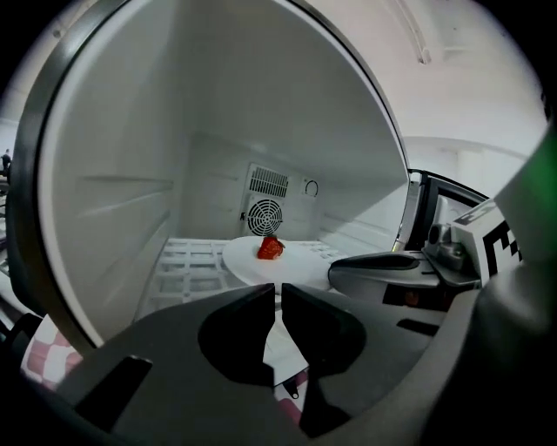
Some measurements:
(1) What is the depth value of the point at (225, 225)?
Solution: around 23.2 centimeters
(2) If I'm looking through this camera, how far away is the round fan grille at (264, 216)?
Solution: around 25.9 centimeters
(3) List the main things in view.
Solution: Gripper fingers, white plate, small red item, white rack, fan grille, compartment walls, black-and-white marker, checkered cloth
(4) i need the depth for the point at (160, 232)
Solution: around 12.3 centimeters
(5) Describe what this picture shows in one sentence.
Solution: A dark two-fingered gripper points into a white, box-like compartment with a vented back wall, where a small red item sits on a white plate.
